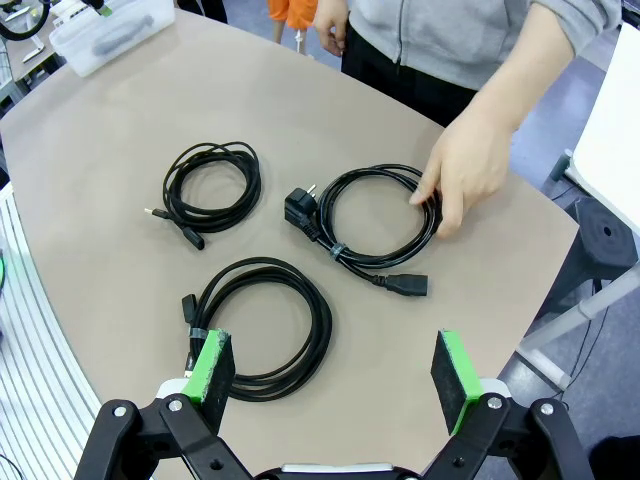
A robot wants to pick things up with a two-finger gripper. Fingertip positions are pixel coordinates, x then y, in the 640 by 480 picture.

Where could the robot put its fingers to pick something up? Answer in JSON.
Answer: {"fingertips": [[164, 231], [188, 200]]}

